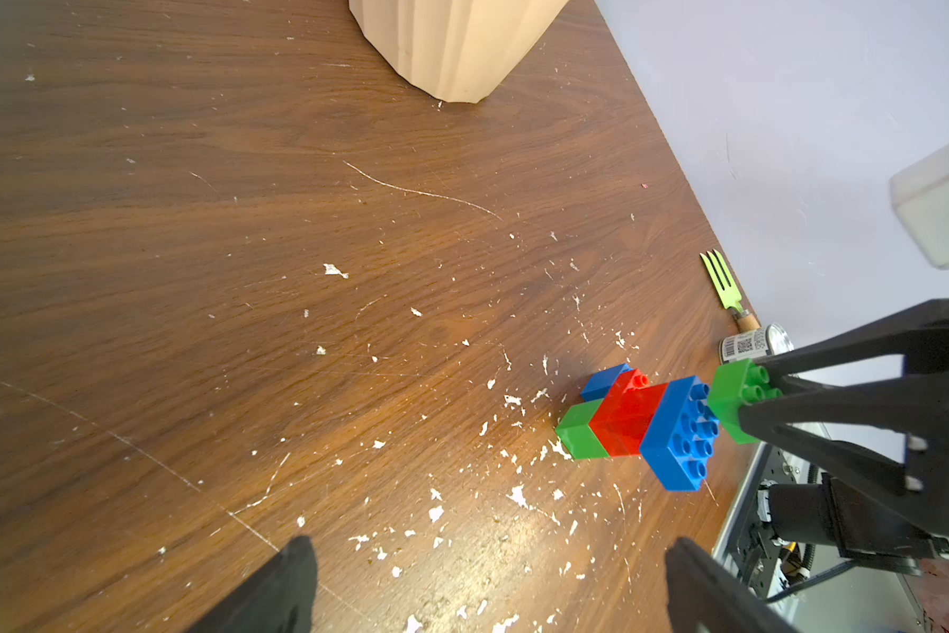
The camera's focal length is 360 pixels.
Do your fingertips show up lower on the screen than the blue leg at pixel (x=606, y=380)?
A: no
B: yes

B

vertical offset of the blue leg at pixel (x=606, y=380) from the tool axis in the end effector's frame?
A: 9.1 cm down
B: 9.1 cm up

A

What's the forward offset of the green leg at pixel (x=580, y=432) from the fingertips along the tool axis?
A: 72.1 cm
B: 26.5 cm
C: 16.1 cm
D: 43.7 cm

C

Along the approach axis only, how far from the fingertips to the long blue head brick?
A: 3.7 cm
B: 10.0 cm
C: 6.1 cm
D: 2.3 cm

B

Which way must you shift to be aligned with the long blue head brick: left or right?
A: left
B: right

B

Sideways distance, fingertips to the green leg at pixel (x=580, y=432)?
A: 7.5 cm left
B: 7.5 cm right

B

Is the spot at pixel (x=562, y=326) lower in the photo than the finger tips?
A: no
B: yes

A

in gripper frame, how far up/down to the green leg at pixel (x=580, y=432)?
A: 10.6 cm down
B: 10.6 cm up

A

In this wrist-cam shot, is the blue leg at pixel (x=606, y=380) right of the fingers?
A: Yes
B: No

A

